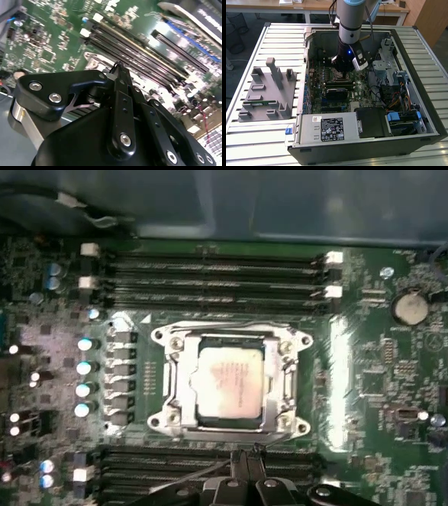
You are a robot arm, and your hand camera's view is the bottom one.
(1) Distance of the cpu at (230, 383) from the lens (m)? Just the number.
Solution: 0.188
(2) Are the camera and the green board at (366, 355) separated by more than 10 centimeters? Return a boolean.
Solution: true
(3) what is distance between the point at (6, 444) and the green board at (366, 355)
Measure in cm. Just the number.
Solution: 24.2
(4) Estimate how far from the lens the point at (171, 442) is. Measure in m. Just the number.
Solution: 0.193
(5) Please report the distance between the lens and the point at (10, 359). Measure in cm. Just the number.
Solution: 19.1
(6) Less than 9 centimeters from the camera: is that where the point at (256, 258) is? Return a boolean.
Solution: false
